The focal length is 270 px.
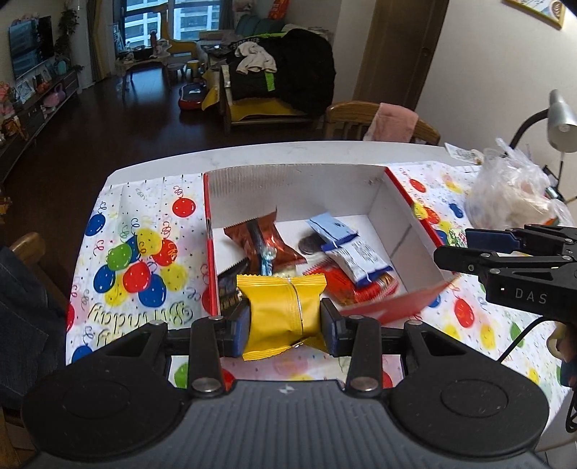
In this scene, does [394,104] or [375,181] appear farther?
[394,104]

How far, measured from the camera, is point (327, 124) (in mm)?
827

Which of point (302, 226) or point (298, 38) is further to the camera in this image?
point (298, 38)

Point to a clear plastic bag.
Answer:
(512, 191)

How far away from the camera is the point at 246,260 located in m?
0.33

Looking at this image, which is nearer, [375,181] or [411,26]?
[375,181]

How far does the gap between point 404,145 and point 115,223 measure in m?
0.75

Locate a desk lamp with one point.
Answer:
(559,115)

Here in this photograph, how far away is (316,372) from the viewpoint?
289 mm

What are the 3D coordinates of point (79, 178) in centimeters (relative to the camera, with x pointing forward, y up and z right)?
(153.2, 45.7, -153.0)

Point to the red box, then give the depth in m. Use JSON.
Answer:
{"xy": [397, 191], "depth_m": 0.377}

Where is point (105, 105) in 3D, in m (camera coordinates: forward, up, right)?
(2.382, 1.604, -2.141)

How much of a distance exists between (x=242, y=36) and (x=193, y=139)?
2207 mm

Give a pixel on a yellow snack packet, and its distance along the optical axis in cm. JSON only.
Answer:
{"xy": [283, 314], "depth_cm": 14.0}

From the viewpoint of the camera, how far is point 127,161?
1.70 meters

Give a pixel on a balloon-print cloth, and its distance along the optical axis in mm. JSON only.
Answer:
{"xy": [144, 253], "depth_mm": 360}

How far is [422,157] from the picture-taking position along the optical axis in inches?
26.35

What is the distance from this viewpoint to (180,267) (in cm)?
36.0

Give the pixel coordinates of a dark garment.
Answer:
(22,307)

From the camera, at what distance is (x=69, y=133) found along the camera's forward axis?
6.390ft

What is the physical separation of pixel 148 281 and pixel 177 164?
11.10 inches

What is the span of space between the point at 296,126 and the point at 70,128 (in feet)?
7.95

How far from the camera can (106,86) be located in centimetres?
284.0
